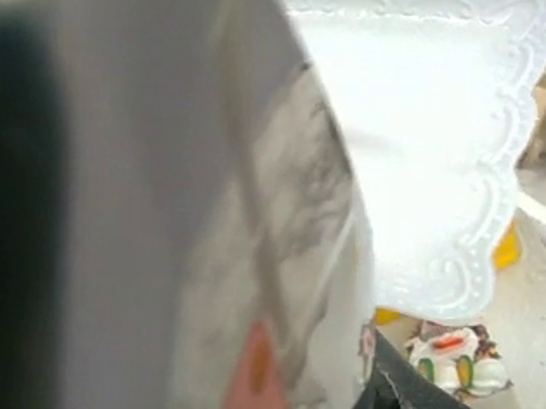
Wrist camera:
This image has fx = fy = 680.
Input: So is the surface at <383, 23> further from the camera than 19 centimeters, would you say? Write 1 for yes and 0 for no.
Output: 1
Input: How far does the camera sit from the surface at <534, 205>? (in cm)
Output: 47 centimeters
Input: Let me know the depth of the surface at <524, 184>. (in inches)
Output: 20 inches
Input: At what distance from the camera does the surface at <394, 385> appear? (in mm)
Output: 115 millimeters
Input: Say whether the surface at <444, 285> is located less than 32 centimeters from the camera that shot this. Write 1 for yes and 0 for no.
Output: 1
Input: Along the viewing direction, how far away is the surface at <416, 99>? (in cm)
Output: 22 centimeters
